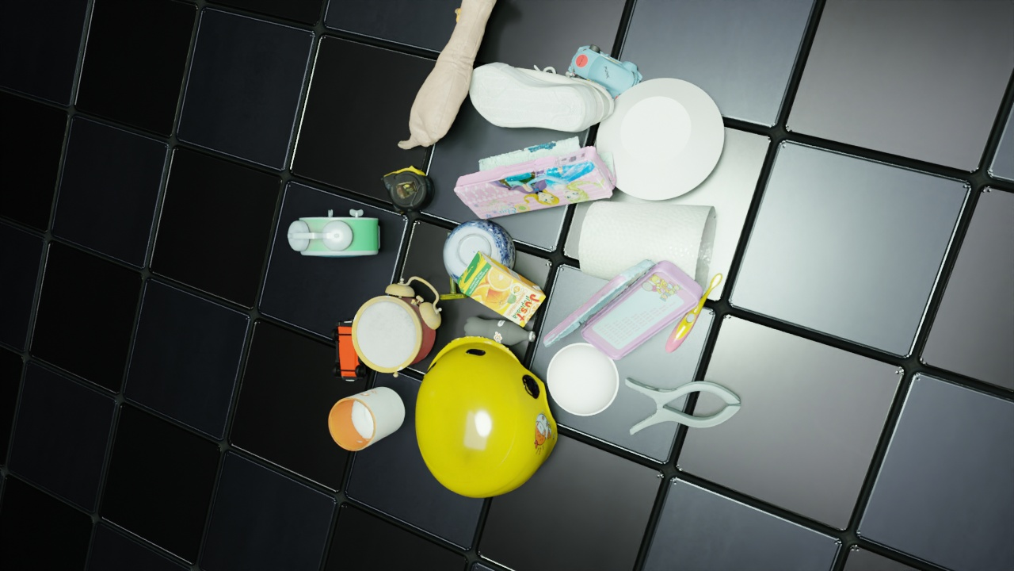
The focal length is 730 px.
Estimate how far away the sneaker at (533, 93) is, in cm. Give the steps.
Edge pixels: (468, 91), (614, 104)
True span across the view ≈ 21.3 cm
Apparent span = √((614 − 468)² + (104 − 91)²) = 147 px
Depth = focal length × true span / apparent span = 730 × 21.3 / 147 = 105.8 cm
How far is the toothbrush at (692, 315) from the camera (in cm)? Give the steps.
Edge pixels: (719, 273), (667, 352)
True span across the view ≈ 13.5 cm
Apparent span = √((719 − 667)² + (352 − 273)²) = 95 px
Depth = focal length × true span / apparent span = 730 × 13.5 / 95 = 103.7 cm
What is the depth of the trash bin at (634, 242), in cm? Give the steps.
Edge pixels: (579, 237), (712, 245)
True span across the view ≈ 18.4 cm
Apparent span = √((712 − 579)² + (245 − 237)²) = 133 px
Depth = focal length × true span / apparent span = 730 × 18.4 / 133 = 101.0 cm
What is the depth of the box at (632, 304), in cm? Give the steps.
Edge pixels: (548, 344), (668, 261)
True span across the view ≈ 19.5 cm
Apparent span = √((668 − 548)² + (344 − 261)²) = 146 px
Depth = focal length × true span / apparent span = 730 × 19.5 / 146 = 97.5 cm
